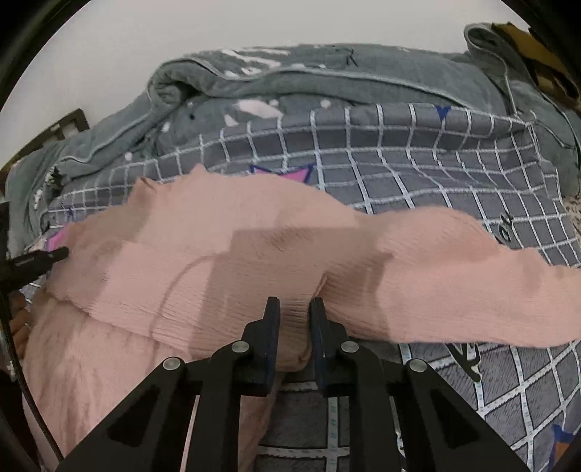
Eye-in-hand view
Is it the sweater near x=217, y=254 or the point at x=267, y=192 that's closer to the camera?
The sweater near x=217, y=254.

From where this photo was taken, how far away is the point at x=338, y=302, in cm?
12.6 centimetres.

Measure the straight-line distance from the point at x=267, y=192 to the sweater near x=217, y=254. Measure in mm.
85 millimetres.

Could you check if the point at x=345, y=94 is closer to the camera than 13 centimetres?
No.

